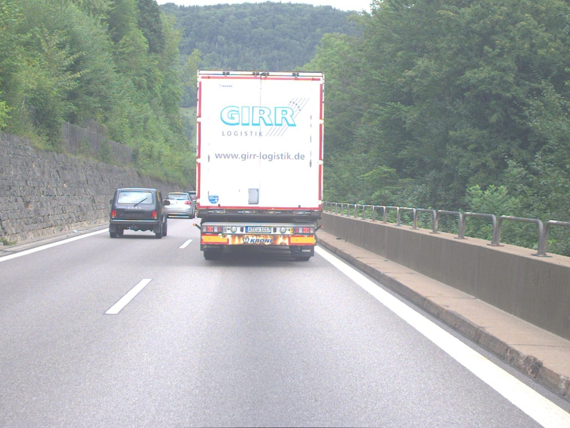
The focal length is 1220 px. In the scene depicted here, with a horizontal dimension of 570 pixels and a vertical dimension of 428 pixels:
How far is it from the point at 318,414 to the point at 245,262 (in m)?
17.4

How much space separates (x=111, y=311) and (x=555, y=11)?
118 feet

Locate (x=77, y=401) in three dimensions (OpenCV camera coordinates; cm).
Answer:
(-148, 133, 872)

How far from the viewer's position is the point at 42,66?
43.5m

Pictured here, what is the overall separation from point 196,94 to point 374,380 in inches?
561

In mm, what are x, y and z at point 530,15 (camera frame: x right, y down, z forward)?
(9333, -7478, 46387)

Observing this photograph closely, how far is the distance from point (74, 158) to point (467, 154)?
49.4 ft

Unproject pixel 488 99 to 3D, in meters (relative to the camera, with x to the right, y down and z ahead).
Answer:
(8.16, -4.56, 49.05)

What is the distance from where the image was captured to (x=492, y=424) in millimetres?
8112

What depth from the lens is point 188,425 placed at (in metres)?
7.95

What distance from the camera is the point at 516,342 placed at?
11.4m

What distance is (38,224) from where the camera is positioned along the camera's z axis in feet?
117

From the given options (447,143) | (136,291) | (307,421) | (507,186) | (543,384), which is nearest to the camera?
(307,421)

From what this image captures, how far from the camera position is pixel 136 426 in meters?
7.92

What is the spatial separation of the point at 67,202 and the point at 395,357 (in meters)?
31.8

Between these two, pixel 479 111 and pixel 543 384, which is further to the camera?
pixel 479 111

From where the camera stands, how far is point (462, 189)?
4783 centimetres

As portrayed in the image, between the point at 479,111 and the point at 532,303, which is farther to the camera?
the point at 479,111

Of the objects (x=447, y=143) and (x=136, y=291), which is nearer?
(x=136, y=291)

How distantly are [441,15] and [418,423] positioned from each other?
2049 inches

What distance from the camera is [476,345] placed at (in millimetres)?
12264

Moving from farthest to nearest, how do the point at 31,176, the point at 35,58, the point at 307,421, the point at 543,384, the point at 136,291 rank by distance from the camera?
the point at 35,58 → the point at 31,176 → the point at 136,291 → the point at 543,384 → the point at 307,421

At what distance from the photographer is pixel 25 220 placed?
110 ft
